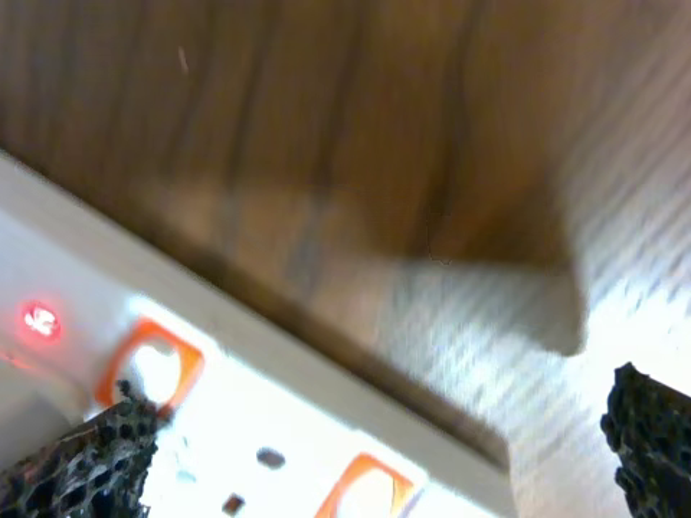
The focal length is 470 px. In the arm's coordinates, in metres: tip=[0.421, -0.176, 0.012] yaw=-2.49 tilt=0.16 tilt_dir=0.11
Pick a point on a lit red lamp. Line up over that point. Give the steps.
Lit red lamp: at (38, 320)
Going straight down, the gripper lands at: (360, 403)
Offset right in the image ≈ -0.065 m
Offset up in the image ≈ 0.021 m
Image right, in the arm's axes = (cos(yaw), sin(yaw)) = (cos(-2.49), sin(-2.49)) = (-0.795, -0.606)
Image up, in the arm's axes = (-sin(yaw), cos(yaw)) = (0.606, -0.795)
Move = offset right × image right + offset up × image up = -0.065 × (-0.795, -0.606) + 0.021 × (0.606, -0.795) = (0.064, 0.023) m
Goal = tip + move = (0.421, -0.176) + (0.064, 0.023) = (0.485, -0.153) m
Distance to move = √(0.064² + 0.023²) = 0.068 m
Lined up before moving (within 0.02 m)? 0.068 ≥ 0.02, so no
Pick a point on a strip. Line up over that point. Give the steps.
Strip: at (232, 419)
Going straight down, the gripper lands at: (360, 403)
Offset right in the image ≈ -0.026 m
Offset up in the image ≈ 0.001 m
Image right, in the arm's axes = (cos(yaw), sin(yaw)) = (cos(-2.49), sin(-2.49)) = (-0.795, -0.606)
Image up, in the arm's axes = (-sin(yaw), cos(yaw)) = (0.606, -0.795)
Move = offset right × image right + offset up × image up = -0.026 × (-0.795, -0.606) + 0.001 × (0.606, -0.795) = (0.021, 0.015) m
Goal = tip + move = (0.421, -0.176) + (0.021, 0.015) = (0.442, -0.161) m
Distance to move = √(0.021² + 0.015²) = 0.026 m
Lined up before moving (within 0.02 m)? 0.026 ≥ 0.02, so no
